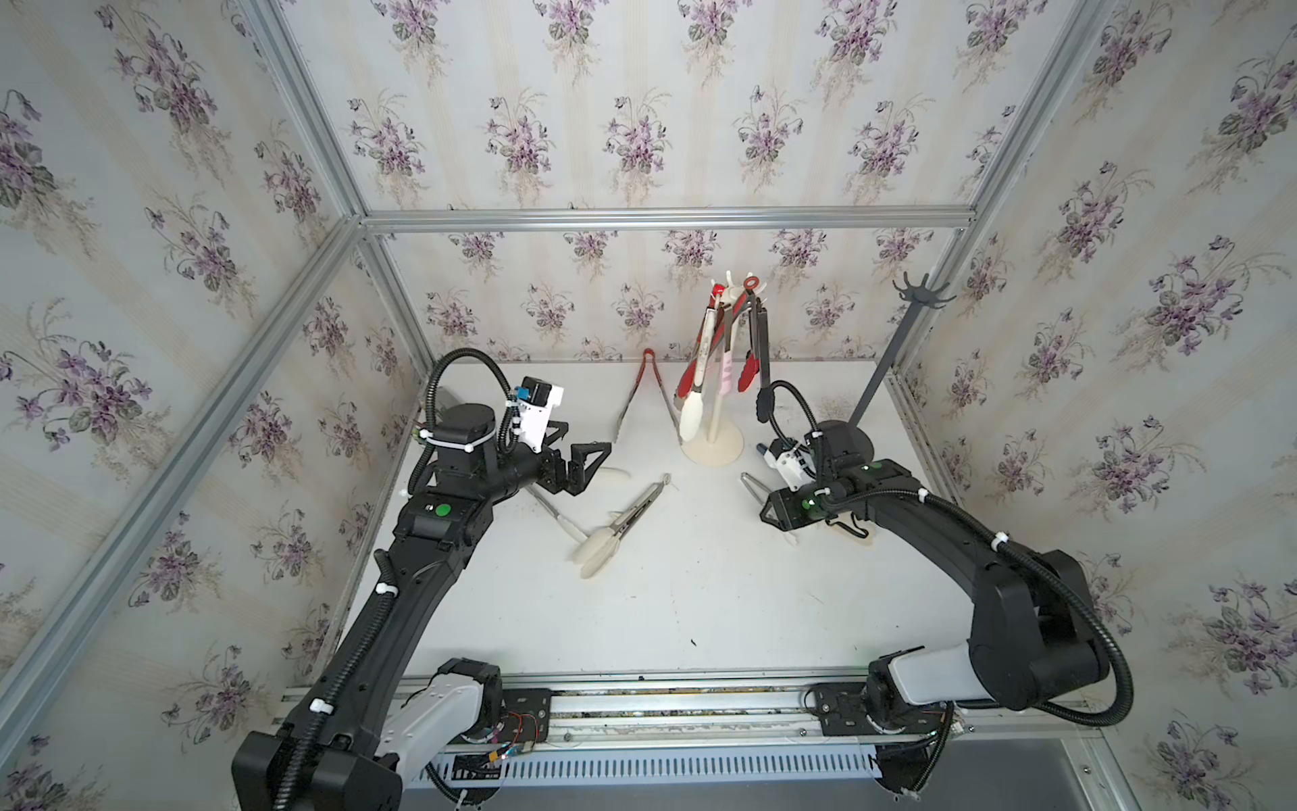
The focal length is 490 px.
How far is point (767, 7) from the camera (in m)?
0.76
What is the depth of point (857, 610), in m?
0.87
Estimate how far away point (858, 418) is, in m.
1.00
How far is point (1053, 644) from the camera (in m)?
0.44
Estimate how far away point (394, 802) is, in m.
0.43
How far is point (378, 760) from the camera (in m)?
0.45
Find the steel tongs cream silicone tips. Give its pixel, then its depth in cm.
(596, 550), 88.1 cm
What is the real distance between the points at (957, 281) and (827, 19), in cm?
58.9
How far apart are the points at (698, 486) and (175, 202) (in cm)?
89.6
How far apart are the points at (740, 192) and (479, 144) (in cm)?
49.4
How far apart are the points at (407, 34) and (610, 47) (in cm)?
31.1
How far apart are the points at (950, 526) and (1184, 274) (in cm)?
48.7
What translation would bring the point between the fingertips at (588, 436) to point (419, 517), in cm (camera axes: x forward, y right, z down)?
-21.1, -15.1, 7.3
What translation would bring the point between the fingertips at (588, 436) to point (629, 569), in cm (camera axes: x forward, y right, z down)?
17.2, 5.4, 25.2
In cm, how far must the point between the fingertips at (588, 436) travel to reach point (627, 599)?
32.4
